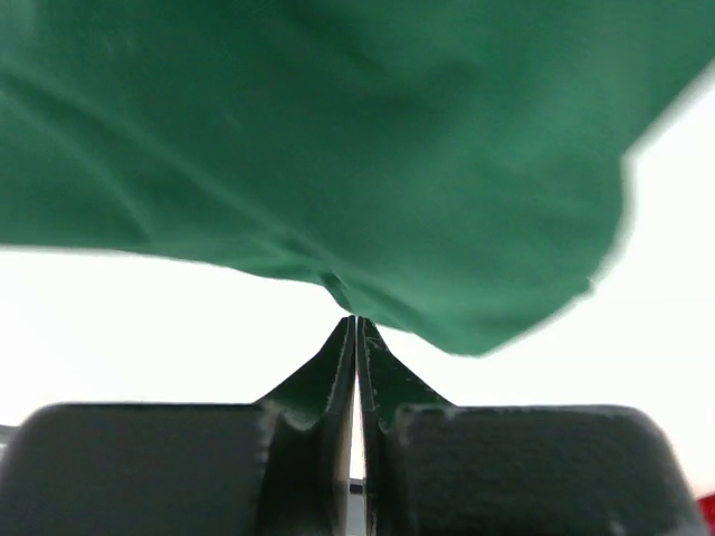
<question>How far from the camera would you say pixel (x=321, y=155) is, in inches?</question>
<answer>Roughly 6.0 in.</answer>
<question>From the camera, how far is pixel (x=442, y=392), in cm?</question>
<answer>That's 33.8 cm.</answer>
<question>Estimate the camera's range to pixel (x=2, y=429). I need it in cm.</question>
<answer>Around 34.6 cm.</answer>
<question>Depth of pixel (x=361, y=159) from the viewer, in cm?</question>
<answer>Depth: 15.5 cm.</answer>
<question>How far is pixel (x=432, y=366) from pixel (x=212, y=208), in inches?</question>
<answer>I'd say 8.1 in.</answer>
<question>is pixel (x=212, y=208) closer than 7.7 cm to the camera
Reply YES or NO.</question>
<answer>NO</answer>
